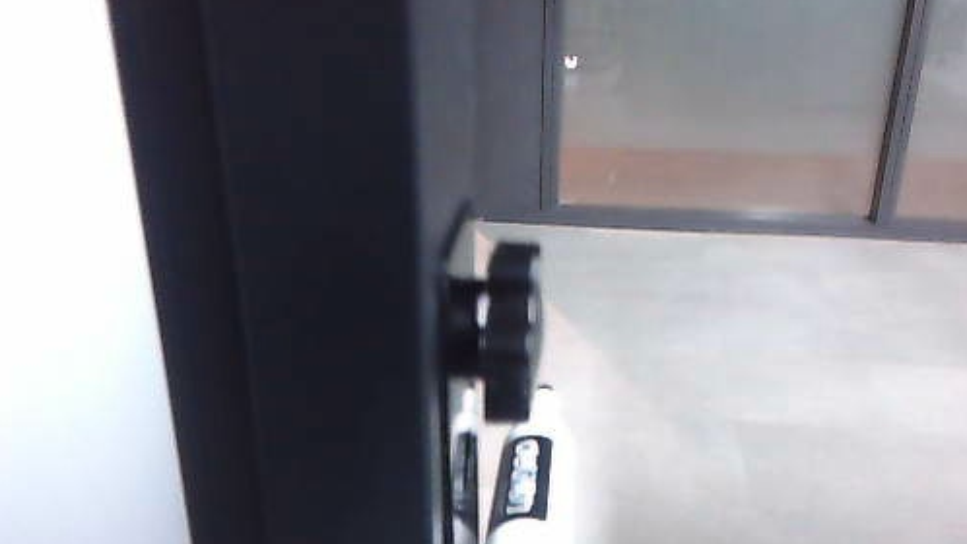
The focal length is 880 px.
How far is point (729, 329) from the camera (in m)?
2.087
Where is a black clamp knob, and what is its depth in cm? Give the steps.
Location: (494, 342)
Edge pixels: (494, 251), (494, 420)
Apparent span = 420 − 251 = 169 px
Actual span ≈ 2.0 cm
Depth = focal length × actual span ÷ apparent span = 880 × 2.0 ÷ 169 = 10.4 cm
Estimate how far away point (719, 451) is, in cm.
161.4
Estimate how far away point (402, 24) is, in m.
0.078
